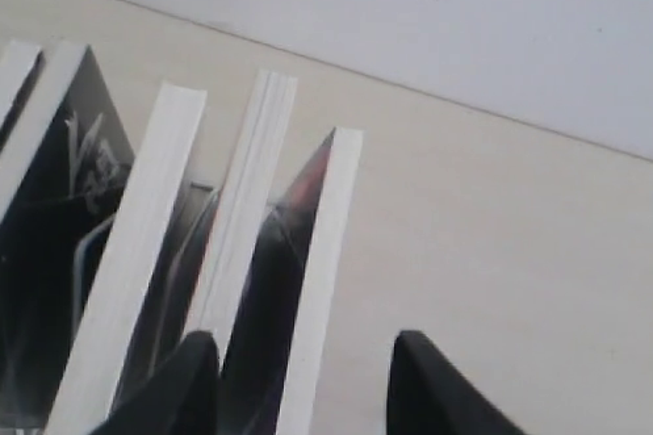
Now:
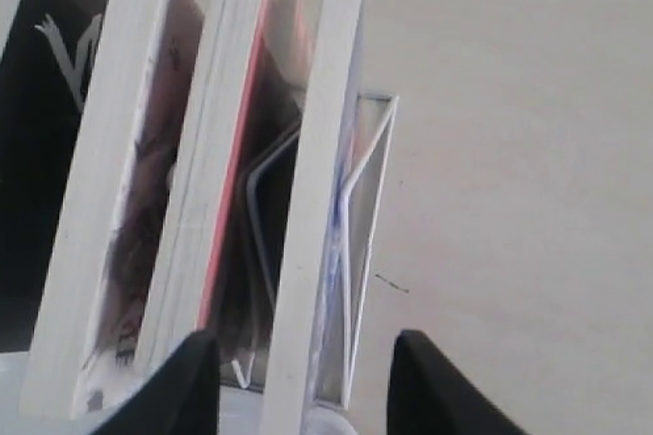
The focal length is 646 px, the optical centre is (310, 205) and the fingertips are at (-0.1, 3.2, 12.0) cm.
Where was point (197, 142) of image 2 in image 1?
[224, 245]
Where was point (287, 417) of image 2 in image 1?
out of view
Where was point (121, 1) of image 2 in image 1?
[165, 113]
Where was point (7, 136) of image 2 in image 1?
[25, 212]
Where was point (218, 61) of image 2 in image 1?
[246, 179]
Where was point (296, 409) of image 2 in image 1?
out of view
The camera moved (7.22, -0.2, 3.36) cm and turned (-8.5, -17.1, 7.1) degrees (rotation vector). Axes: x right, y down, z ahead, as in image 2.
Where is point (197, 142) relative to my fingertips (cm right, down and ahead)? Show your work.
Match in image 1: (224, 245)
Lens distortion: small
With the camera's turn undone = (224, 245) rotated by (8.5, 17.1, -7.1) degrees = (418, 147)
Disparity in x = 418 − 197 = 221 px
Pixels from centre = 418 − 310 = 108 px
Depth = (focal length × move right − pixels from centre × move ahead) ÷ disparity = (646 × 7.22 − 108 × 3.36) ÷ 221 = (4664.12 − 362.88) ÷ 221 = 4301.24 ÷ 221 = 19.5 cm
Right of the camera = (x − centre x) × depth ÷ focal length = (197 − 310) × 19.5 ÷ 646 = -3.4 cm
Down from the camera = (y − centre y) × depth ÷ focal length = (142 − 205) × 19.5 ÷ 646 = -1.9 cm
Offset = (right, down, depth) − fingertips = (-3.4, -1.9, 19.5) − (-0.1, 3.2, 12.0) = (-3.3, -5.1, 7.5) cm
Between the fingers? no
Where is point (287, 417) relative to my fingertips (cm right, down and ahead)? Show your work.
Match in image 1: out of view, so can't triangulate
Estimated depth ≈ 17.7 cm
Right of the camera = (x − centre x) × depth ÷ focal length = (287 − 310) × 17.7 ÷ 646 = -0.6 cm
Down from the camera = (y − centre y) × depth ÷ focal length = (417 − 205) × 17.7 ÷ 646 = 5.8 cm
Offset = (right, down, depth) − fingertips = (-0.6, 5.8, 17.7) − (-0.1, 3.2, 12.0) = (-0.5, 2.6, 5.7) cm
Between the fingers? no
